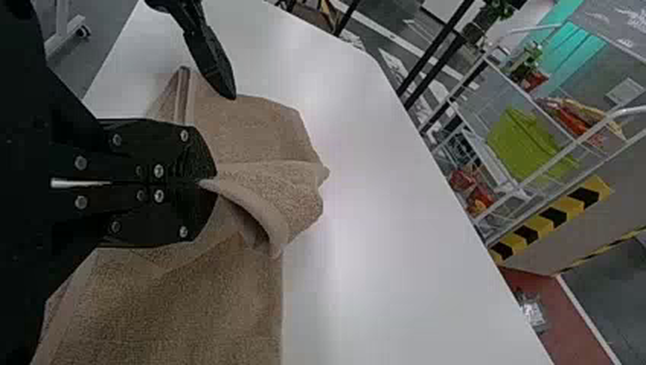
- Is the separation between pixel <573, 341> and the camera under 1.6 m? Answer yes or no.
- No
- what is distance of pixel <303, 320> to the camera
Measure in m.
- Somewhere near 0.296 m.
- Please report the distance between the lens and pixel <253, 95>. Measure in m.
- Looks like 0.507 m.
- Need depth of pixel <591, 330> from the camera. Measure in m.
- About 2.344 m.
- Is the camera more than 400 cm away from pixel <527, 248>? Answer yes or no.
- No
